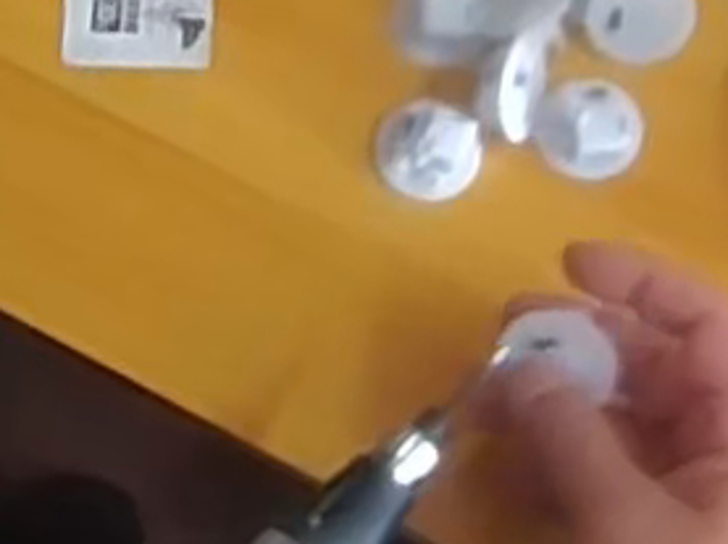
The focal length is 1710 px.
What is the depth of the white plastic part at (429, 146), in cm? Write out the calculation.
Edges: (373, 151), (485, 151)
Actual size ≈ 3.6 cm
Size in pixels = 485 - 373 = 112 px
Depth = focal length · actual size / size in pixels = 1710 · 3.6 / 112 = 55.0 cm
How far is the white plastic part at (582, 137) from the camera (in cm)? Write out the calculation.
Edges: (532, 131), (644, 131)
Actual size ≈ 3.7 cm
Size in pixels = 644 - 532 = 112 px
Depth = focal length · actual size / size in pixels = 1710 · 3.7 / 112 = 56.5 cm
